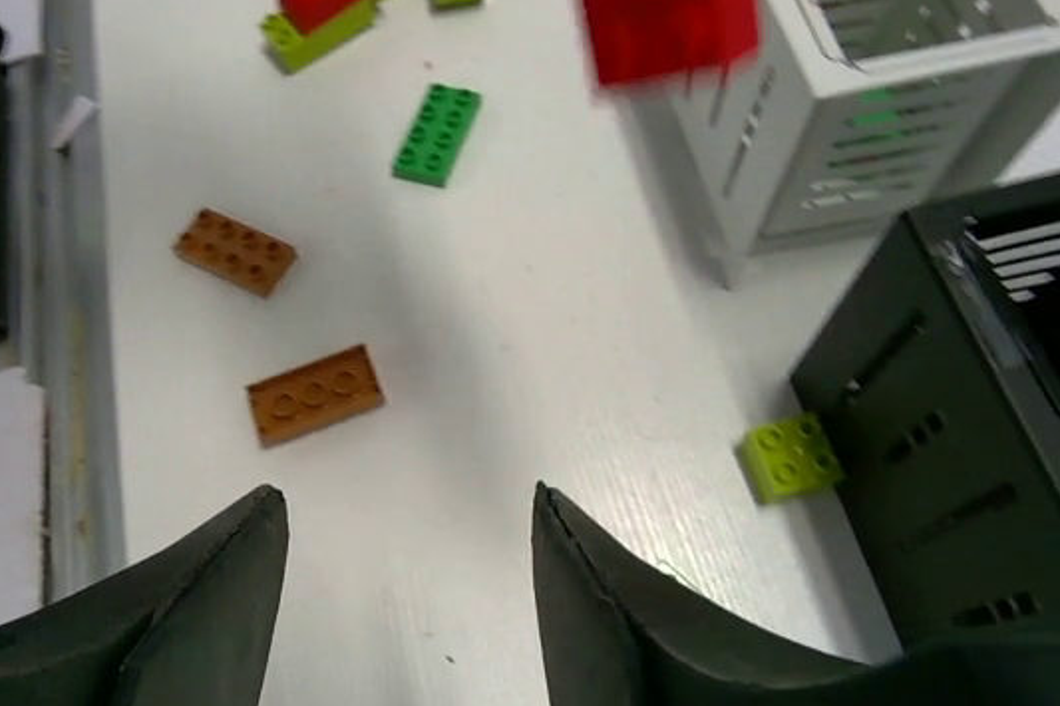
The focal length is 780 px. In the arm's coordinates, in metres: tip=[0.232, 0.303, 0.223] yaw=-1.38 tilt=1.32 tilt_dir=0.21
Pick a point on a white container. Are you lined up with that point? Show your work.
White container: pixel (887, 70)
Going straight down, the gripper lands at: (467, 660)
Offset right in the picture ≈ 0.158 m
Offset up in the picture ≈ 0.180 m
Picture right, in the arm's axes = (cos(yaw), sin(yaw)) = (cos(-1.38), sin(-1.38)) = (0.190, -0.982)
Picture up, in the arm's axes = (-sin(yaw), cos(yaw)) = (0.982, 0.190)
Move = offset right * picture right + offset up * picture up = 0.158 * (0.190, -0.982) + 0.180 * (0.982, 0.190) = (0.207, -0.121) m
Goal = tip + move = (0.232, 0.303) + (0.207, -0.121) = (0.439, 0.182) m
Distance to move = sqrt(0.207^2 + (-0.121)^2) = 0.240 m
Lined up (within 0.02 m)? 0.240 >= 0.02, so no
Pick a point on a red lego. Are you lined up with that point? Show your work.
Red lego: pixel (663, 0)
Going straight down, the gripper lands at: (467, 660)
Offset right in the picture ≈ 0.054 m
Offset up in the picture ≈ 0.094 m
Picture right, in the arm's axes = (cos(yaw), sin(yaw)) = (cos(-1.38), sin(-1.38)) = (0.190, -0.982)
Picture up, in the arm's axes = (-sin(yaw), cos(yaw)) = (0.982, 0.190)
Move = offset right * picture right + offset up * picture up = 0.054 * (0.190, -0.982) + 0.094 * (0.982, 0.190) = (0.103, -0.035) m
Goal = tip + move = (0.232, 0.303) + (0.103, -0.035) = (0.335, 0.268) m
Distance to move = sqrt(0.103^2 + (-0.035)^2) = 0.109 m
Lined up (within 0.02 m)? 0.109 >= 0.02, so no
